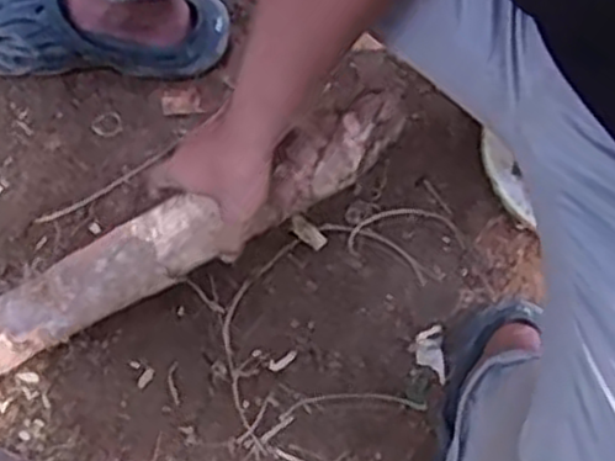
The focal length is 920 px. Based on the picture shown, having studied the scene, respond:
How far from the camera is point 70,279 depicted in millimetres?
772

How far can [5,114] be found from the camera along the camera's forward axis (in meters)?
0.927

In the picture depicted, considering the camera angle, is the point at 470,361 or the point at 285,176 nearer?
the point at 285,176

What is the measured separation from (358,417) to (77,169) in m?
0.368

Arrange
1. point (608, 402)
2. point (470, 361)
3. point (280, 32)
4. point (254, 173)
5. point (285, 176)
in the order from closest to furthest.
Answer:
point (608, 402), point (280, 32), point (254, 173), point (285, 176), point (470, 361)

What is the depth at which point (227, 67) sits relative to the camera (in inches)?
36.50

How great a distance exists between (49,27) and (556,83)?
518 millimetres

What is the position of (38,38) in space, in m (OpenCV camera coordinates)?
(-0.259, -0.185, 0.881)

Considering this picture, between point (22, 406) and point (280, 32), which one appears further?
point (22, 406)

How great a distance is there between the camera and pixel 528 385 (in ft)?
2.233

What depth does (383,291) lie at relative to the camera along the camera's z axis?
0.877 metres

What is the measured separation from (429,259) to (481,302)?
0.063m

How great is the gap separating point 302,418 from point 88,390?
203 millimetres

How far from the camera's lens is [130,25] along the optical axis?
0.854 metres

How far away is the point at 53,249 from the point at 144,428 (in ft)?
0.648

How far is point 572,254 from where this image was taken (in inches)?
21.27

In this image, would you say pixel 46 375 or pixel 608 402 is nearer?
pixel 608 402

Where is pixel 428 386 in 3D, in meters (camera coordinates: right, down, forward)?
(0.111, 0.143, 0.851)

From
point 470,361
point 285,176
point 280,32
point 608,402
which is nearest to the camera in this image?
point 608,402

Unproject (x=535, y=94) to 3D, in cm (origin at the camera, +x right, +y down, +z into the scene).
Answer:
(13.9, -8.3, 56.7)

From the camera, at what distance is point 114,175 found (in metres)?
0.907

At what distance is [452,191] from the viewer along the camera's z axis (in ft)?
2.972

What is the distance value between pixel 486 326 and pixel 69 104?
0.467 metres
